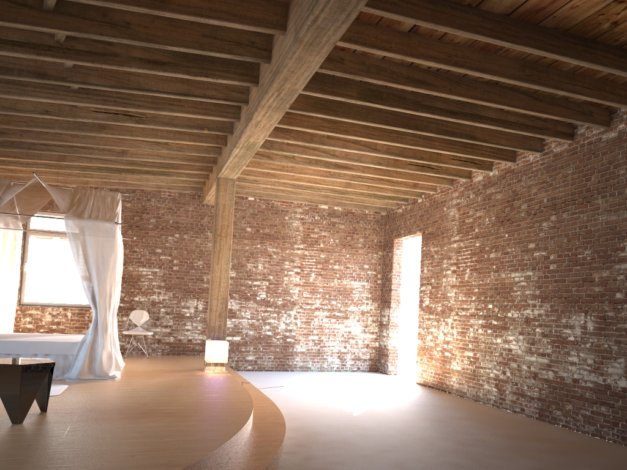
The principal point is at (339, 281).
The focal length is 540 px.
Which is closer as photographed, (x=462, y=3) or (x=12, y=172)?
(x=462, y=3)

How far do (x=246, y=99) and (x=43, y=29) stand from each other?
7.23 ft

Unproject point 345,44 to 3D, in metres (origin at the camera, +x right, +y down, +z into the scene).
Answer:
(0.04, -2.09, 4.76)

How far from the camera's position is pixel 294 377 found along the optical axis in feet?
35.3

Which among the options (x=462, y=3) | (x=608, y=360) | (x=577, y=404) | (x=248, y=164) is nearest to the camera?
(x=462, y=3)

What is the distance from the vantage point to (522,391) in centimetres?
766

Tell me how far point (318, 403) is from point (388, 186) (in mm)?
4322

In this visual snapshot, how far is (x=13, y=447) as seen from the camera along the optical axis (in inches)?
147

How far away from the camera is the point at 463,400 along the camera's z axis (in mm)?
8743

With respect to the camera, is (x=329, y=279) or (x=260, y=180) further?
(x=329, y=279)

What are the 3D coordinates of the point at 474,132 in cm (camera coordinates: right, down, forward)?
(178, -199, 722)

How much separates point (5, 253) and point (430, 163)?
6766 mm

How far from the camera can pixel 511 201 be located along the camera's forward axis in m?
8.17

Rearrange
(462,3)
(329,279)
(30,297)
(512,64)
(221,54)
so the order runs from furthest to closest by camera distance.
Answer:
(329,279) → (30,297) → (512,64) → (221,54) → (462,3)

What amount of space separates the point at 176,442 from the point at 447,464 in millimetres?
2414

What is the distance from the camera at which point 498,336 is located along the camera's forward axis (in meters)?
8.27

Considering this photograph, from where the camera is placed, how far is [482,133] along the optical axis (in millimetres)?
7259

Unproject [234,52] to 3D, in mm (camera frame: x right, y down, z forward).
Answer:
(-981, -2113, 4973)

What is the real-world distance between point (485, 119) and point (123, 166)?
591cm

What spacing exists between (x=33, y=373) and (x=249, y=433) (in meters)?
1.94

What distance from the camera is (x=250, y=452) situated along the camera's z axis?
4493 millimetres

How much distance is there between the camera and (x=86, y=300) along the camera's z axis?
1048 cm

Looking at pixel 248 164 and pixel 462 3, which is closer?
pixel 462 3
